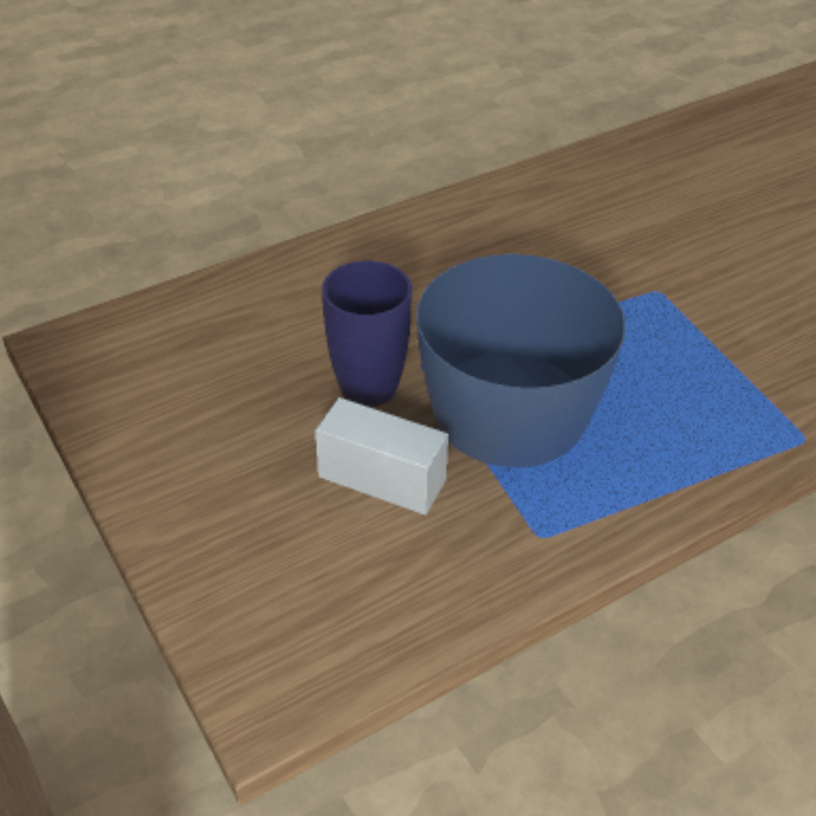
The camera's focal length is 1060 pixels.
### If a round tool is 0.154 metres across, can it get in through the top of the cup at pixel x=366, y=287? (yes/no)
no

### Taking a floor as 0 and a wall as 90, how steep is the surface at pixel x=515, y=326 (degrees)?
about 79 degrees

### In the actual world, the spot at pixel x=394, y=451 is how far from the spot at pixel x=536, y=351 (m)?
about 0.221 metres

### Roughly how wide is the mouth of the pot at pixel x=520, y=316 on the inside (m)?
about 0.172 metres

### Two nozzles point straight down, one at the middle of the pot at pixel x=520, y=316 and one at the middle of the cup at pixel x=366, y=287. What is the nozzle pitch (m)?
about 0.133 metres

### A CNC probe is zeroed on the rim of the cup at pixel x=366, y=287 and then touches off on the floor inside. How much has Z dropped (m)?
about 0.114 metres

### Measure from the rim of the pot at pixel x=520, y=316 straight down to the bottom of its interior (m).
about 0.103 metres

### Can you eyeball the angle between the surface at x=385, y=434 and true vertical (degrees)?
about 90 degrees

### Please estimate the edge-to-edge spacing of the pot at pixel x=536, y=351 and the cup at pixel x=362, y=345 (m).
about 0.007 metres

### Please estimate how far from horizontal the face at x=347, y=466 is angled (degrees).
about 90 degrees

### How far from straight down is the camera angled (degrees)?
about 45 degrees

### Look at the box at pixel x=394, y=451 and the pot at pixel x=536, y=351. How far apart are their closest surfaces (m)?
about 0.023 metres

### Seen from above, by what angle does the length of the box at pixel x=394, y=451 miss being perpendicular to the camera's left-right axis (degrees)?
about 66 degrees

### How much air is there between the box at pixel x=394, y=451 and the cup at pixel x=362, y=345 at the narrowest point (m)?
about 0.040 metres

